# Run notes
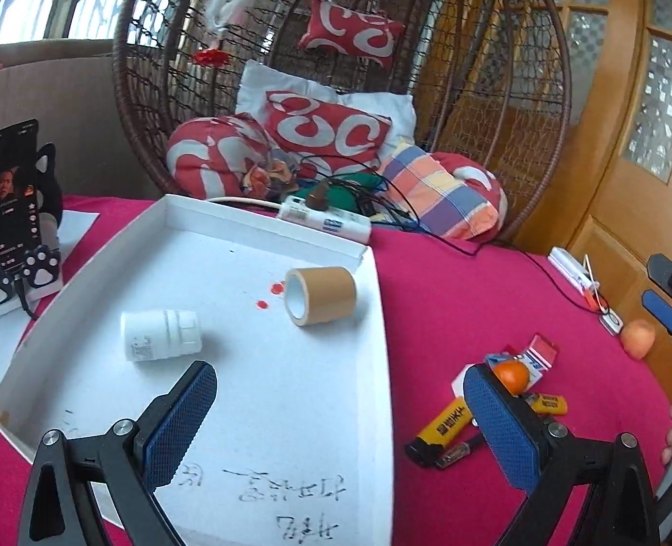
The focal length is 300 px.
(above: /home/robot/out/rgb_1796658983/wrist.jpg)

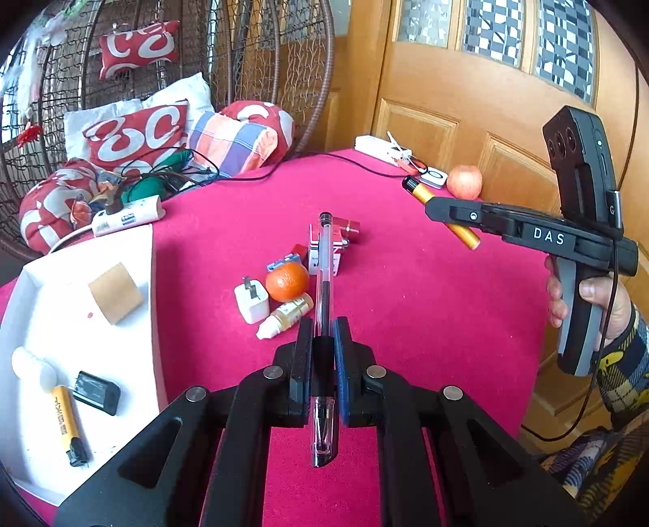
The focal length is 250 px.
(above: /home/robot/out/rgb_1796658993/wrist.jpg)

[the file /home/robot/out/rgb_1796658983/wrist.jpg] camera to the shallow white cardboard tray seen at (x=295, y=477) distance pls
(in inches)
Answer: The camera is 6.1 in from the shallow white cardboard tray seen at (x=295, y=477).
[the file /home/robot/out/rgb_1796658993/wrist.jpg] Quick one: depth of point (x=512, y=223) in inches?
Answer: About 4.4 in.
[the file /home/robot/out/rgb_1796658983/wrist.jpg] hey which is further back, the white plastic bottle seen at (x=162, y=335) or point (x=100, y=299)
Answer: Point (x=100, y=299) is the farther one.
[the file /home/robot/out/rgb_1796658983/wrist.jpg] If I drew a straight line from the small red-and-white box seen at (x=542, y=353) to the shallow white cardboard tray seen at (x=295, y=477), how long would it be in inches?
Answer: It's about 10.3 in.
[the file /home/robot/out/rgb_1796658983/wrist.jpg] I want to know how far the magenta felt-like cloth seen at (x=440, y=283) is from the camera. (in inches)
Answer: Somewhere near 15.6 in.
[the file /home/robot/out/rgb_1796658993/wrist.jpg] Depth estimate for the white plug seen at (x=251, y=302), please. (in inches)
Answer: 8.4 in or so.
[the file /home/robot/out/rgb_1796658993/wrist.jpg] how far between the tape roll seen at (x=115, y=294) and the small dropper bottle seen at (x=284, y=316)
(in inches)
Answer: It comes to 6.6 in.
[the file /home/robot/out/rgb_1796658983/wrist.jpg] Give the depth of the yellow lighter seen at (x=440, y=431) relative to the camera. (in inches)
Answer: 7.8 in.
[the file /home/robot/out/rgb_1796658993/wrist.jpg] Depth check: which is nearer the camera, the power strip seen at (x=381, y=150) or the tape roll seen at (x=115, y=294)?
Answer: Closer: the tape roll
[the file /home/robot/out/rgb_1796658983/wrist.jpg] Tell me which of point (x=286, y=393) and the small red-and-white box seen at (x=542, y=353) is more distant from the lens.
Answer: The small red-and-white box seen at (x=542, y=353).
